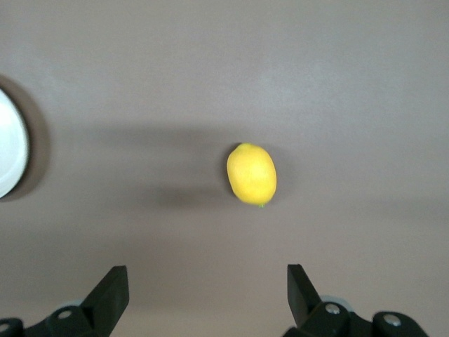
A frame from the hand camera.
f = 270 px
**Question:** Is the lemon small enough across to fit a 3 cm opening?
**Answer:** No.

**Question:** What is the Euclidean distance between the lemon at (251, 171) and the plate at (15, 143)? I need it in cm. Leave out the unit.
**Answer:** 34.0

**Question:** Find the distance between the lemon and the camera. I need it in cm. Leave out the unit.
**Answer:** 33.5

